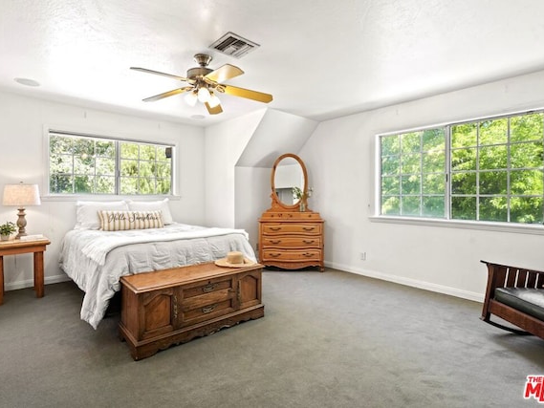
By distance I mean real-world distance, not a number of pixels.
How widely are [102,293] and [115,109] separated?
2.99 meters

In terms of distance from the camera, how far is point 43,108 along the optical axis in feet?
13.2

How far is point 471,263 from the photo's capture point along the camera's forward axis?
3.61 m

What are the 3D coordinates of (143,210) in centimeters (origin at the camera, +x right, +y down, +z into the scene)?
(-189, 10, 454)

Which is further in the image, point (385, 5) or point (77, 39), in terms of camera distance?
point (77, 39)

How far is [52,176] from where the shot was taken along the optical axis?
418cm

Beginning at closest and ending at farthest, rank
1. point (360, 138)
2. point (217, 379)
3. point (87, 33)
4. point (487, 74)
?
point (217, 379), point (87, 33), point (487, 74), point (360, 138)

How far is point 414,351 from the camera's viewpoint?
2389mm

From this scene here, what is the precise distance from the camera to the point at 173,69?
3036mm

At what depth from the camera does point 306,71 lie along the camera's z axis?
312cm

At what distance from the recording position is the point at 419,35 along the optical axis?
7.98ft

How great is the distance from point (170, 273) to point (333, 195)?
3.09m

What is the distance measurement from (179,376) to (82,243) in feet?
6.76

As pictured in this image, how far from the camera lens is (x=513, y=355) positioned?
7.65ft

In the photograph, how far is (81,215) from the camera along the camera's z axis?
4.07 metres

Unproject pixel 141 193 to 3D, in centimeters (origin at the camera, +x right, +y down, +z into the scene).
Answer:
(-210, -17, 499)

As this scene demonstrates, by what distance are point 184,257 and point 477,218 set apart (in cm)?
333

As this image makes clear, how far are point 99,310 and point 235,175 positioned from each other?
3.09 m

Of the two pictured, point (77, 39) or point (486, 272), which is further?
point (486, 272)

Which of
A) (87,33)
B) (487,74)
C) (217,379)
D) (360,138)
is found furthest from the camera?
(360,138)

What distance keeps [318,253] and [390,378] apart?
282cm

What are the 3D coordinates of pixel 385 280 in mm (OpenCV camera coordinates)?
(1571, 1058, 4364)
